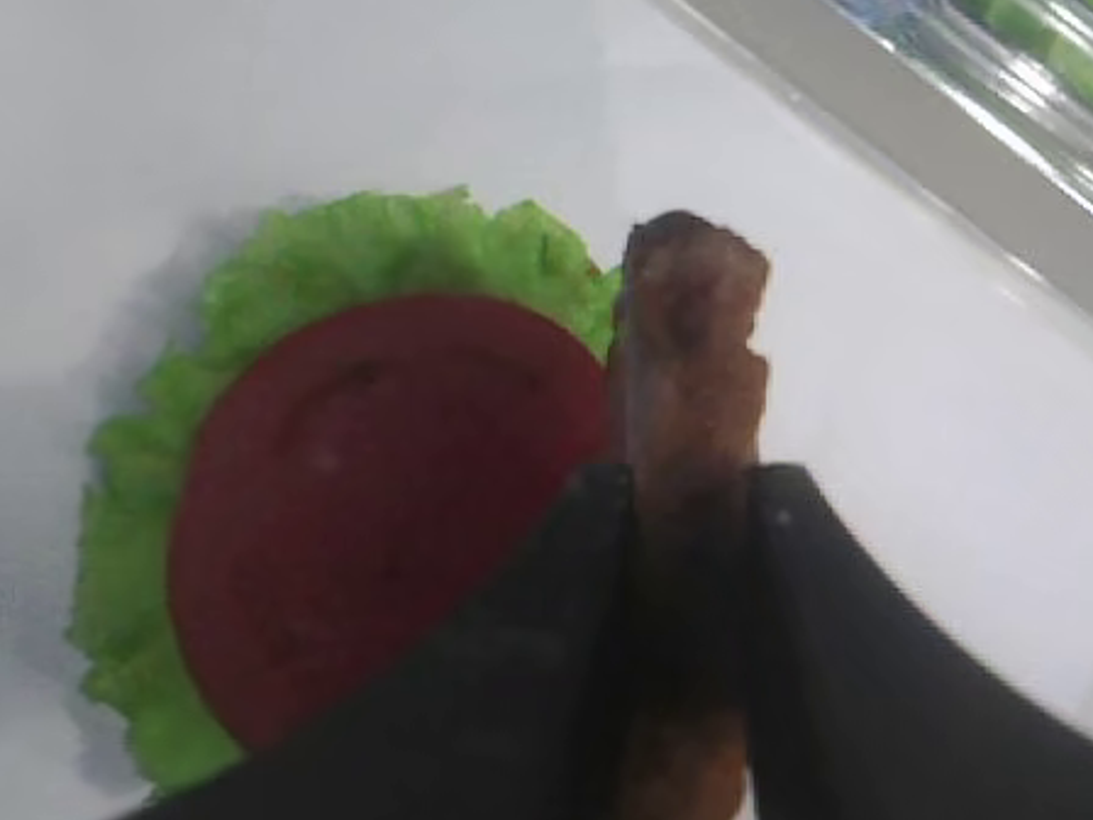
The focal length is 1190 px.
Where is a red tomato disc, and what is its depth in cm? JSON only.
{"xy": [403, 438], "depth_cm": 19.4}
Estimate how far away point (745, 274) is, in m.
0.12
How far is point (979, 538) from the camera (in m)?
0.26
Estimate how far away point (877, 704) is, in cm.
7.3
